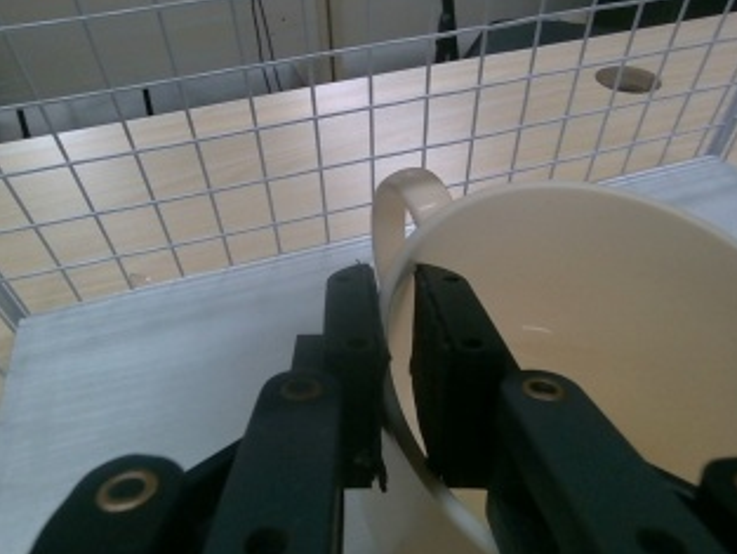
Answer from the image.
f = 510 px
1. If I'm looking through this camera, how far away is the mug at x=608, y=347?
17.4 centimeters
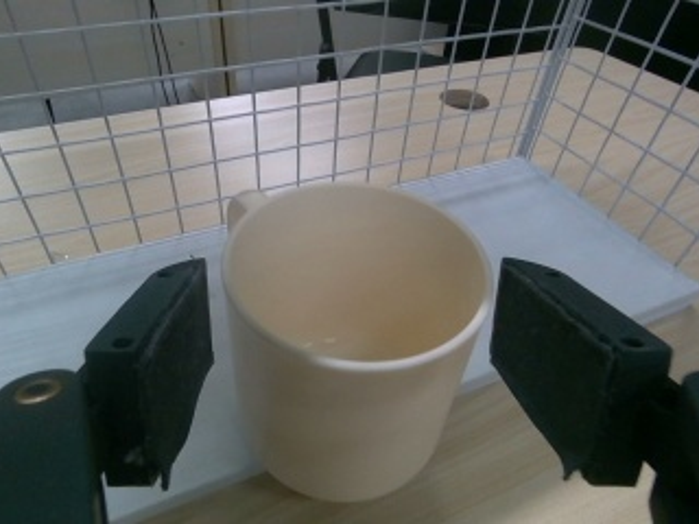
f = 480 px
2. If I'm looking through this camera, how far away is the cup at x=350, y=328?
20.3 centimeters
